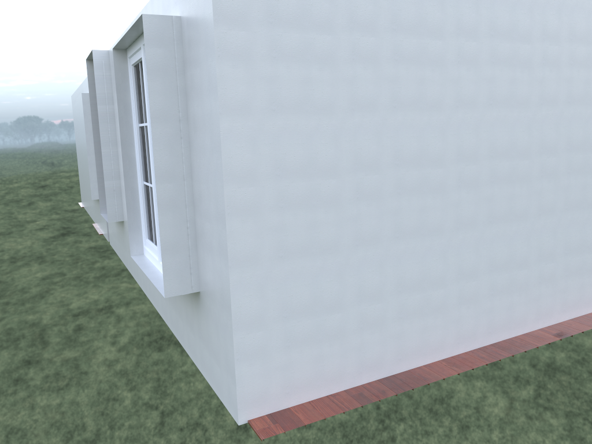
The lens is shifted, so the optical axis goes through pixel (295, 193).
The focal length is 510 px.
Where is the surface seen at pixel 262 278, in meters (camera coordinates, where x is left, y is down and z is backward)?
(0.21, 0.55, -3.26)

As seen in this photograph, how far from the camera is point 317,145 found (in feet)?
11.0

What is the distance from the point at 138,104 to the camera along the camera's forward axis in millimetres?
4840

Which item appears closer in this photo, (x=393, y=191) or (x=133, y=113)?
(x=393, y=191)

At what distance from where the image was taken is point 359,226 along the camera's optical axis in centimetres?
357

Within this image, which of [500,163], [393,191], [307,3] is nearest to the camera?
[307,3]

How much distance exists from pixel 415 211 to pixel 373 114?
806 mm

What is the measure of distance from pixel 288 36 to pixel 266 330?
1.87m

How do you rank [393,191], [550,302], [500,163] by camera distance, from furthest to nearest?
[550,302]
[500,163]
[393,191]

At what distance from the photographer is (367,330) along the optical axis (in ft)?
12.1

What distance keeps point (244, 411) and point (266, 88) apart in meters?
2.06

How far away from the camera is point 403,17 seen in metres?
3.57

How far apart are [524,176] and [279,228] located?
226 cm

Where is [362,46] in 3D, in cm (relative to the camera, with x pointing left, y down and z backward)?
(-45, -99, -344)

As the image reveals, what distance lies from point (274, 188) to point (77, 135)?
464 inches

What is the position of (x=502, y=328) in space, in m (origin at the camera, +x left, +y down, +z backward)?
(-1.74, 1.14, -4.32)

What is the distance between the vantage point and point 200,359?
13.1 feet

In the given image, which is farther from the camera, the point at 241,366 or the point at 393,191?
the point at 393,191

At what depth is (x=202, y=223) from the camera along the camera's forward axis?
3.58m

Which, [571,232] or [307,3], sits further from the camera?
[571,232]

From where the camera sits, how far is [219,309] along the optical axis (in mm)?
3416

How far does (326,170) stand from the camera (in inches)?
134

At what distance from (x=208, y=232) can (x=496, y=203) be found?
232 cm
